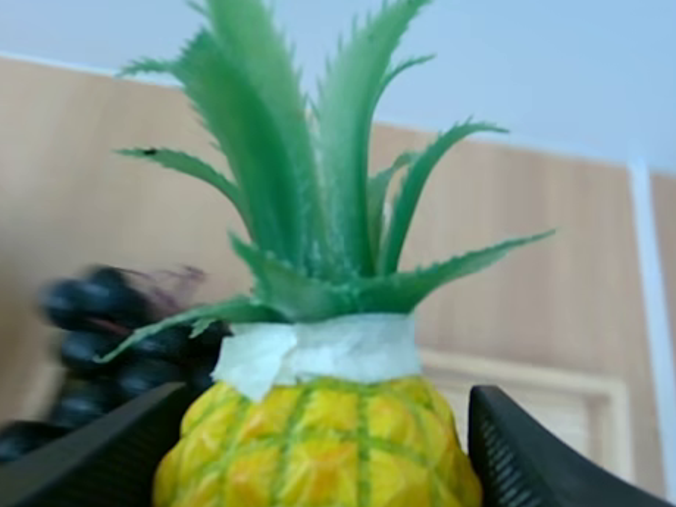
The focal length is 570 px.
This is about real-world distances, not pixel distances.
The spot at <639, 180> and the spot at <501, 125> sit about 9.2 centimetres from each other.
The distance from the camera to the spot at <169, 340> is 22.7 centimetres.
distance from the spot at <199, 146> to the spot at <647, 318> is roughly 26.5 centimetres
